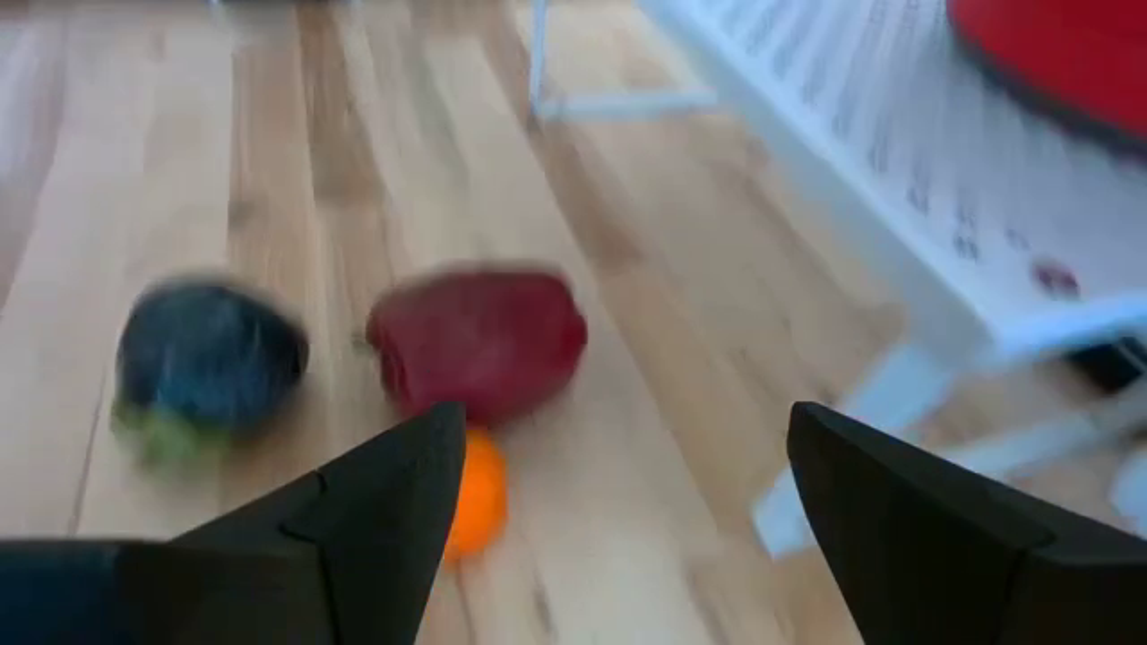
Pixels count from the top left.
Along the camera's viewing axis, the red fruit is 209 mm out.
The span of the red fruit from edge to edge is 77 mm.
